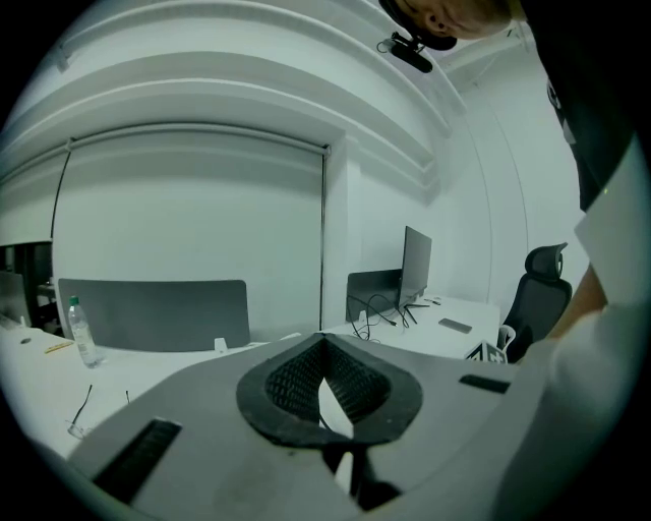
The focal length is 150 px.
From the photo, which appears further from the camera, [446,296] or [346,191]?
[446,296]

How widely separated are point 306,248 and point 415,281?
636 millimetres

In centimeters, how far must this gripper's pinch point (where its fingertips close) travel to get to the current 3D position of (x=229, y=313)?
47.4

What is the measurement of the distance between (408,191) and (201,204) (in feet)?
4.50

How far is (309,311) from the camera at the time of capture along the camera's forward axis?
0.89m

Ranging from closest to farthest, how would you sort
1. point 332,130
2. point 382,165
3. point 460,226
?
point 332,130
point 382,165
point 460,226

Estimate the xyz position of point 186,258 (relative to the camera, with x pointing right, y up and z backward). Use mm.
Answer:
(-631, 0, -565)

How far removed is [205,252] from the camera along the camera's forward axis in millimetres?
612

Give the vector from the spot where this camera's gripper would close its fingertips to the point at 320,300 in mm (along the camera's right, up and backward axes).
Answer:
(-27, -206, -820)

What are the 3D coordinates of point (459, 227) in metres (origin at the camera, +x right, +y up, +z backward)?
(1.182, 0.276, -1.068)

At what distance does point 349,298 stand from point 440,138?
178.8cm

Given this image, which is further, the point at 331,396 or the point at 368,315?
the point at 368,315

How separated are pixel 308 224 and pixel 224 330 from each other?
668 mm

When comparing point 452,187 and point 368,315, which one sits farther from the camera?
point 452,187

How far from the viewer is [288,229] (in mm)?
811

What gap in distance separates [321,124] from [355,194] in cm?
44.4

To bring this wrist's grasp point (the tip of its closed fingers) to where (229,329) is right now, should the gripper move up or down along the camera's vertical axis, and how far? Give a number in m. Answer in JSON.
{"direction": "down", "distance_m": 0.182}

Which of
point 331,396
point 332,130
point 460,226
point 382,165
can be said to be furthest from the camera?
point 460,226

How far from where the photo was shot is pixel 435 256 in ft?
4.05

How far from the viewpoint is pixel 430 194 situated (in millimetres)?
1220

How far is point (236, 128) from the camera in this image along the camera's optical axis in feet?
1.95

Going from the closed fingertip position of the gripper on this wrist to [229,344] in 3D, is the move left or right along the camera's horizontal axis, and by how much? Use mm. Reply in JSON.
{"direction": "left", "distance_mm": 332}

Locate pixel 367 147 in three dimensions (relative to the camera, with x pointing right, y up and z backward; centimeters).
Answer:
(28.2, 72.3, -83.9)

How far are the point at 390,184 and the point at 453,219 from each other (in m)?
0.73

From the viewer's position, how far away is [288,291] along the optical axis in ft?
2.70

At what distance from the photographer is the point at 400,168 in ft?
3.35

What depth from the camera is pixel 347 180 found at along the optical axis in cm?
74.0
